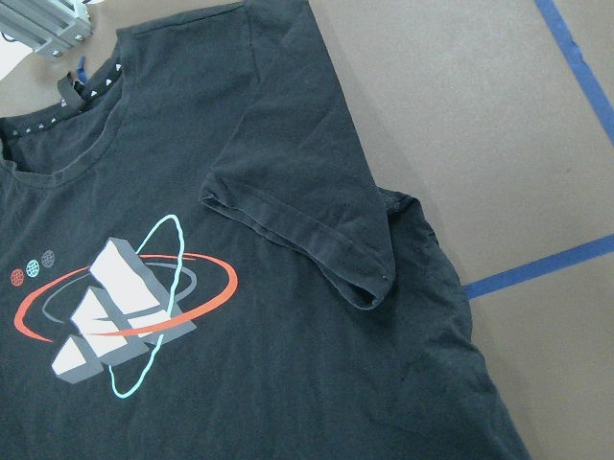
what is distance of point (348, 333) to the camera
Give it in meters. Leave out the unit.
0.319
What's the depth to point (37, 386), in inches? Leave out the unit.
16.6
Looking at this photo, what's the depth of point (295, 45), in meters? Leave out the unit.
0.364
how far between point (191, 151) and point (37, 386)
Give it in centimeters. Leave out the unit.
26.8
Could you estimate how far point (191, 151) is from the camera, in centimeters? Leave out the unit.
39.6
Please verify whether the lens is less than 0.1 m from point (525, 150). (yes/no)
no
